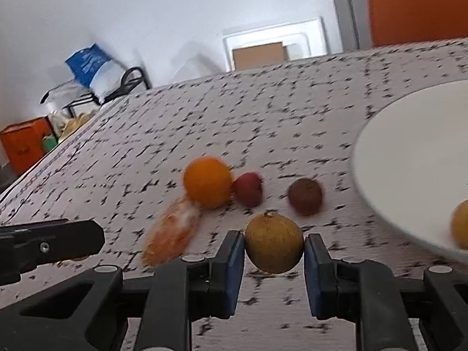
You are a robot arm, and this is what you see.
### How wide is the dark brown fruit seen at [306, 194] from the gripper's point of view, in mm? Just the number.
24

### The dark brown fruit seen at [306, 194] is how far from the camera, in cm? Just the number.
27.2

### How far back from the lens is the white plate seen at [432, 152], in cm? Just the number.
28.8

